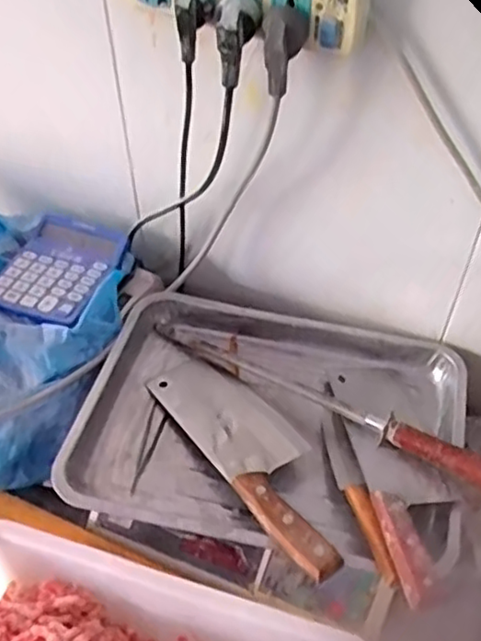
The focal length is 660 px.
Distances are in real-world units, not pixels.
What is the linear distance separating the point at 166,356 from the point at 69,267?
15.7cm

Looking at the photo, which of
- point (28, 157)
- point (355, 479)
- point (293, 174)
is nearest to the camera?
point (355, 479)

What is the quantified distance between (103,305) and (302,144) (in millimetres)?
280

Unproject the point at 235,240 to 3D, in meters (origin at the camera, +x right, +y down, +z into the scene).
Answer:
(-0.005, -0.097, 0.821)

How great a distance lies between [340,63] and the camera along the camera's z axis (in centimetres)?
59.1

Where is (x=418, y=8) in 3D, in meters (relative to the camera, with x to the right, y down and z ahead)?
(0.140, -0.244, 0.526)

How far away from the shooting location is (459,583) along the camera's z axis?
653 mm

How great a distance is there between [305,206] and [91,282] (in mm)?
267

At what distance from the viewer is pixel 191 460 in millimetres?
688

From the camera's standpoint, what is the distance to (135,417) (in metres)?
0.741

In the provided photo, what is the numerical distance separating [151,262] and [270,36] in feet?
1.346

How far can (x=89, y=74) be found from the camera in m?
1.177

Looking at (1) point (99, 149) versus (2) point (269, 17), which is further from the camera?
(1) point (99, 149)

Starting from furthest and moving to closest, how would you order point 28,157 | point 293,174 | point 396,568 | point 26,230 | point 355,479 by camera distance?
point 28,157, point 26,230, point 293,174, point 355,479, point 396,568

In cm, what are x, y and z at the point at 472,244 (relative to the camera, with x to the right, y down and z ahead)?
(23.3, -7.7, 65.7)

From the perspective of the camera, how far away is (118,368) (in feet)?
2.444

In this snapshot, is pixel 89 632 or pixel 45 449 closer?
pixel 89 632

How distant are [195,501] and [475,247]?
0.380 metres

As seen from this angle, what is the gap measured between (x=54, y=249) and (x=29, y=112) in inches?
18.37

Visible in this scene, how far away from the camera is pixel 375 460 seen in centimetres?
63.4

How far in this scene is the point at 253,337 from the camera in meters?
0.818

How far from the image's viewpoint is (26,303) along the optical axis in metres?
0.768

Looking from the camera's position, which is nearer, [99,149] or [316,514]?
[316,514]
